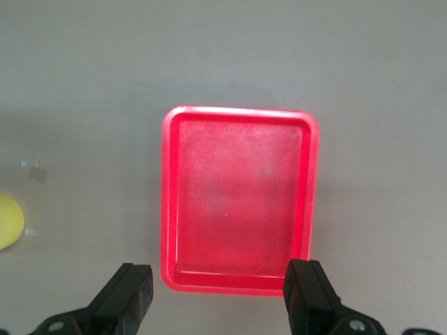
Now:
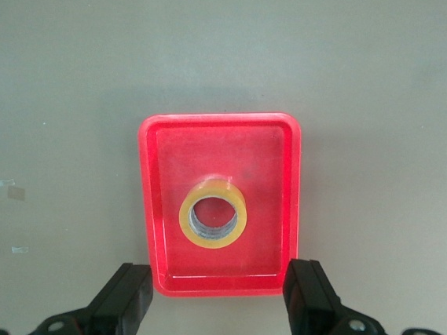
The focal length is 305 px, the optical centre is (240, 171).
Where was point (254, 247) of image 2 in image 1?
[265, 246]
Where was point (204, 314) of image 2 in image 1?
[209, 315]
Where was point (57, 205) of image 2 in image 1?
[75, 190]
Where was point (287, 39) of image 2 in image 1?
[311, 45]
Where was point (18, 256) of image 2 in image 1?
[30, 238]
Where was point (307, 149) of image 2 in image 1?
[324, 151]
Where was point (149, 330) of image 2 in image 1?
[151, 327]
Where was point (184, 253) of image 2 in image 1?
[194, 247]
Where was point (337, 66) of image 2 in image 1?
[357, 73]
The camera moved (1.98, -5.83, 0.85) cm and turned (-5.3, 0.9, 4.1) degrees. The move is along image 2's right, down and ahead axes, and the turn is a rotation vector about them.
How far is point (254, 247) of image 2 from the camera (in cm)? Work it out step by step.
Same point in image 1: (265, 246)
Lens distortion: small
Corrected for the turn = (265, 246) rotated by (5.3, -0.9, -4.1) degrees = (264, 215)
Parallax in y = 215 - 247 = -32 px
Pixels from centre = 215 - 171 = 44 px
Depth = (focal length * move down - pixels from centre * move ahead) / parallax = (305 * (-5.83) - 44 * 0.85) / (-32) = (-1778.15 - 37.4) / (-32) = -1815.55 / (-32) = 56.7 cm
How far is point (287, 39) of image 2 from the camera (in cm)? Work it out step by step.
Same point in image 1: (311, 45)
Lens distortion: small
Corrected for the turn = (311, 45) rotated by (5.3, -0.9, -4.1) degrees = (298, 6)
Parallax in y = 6 - 39 = -33 px
Pixels from centre = 6 - 171 = -165 px
Depth = (focal length * move down - pixels from centre * move ahead) / parallax = (305 * (-5.83) - (-165) * 0.85) / (-33) = (-1778.15 - (-140.25)) / (-33) = -1637.9 / (-33) = 49.6 cm
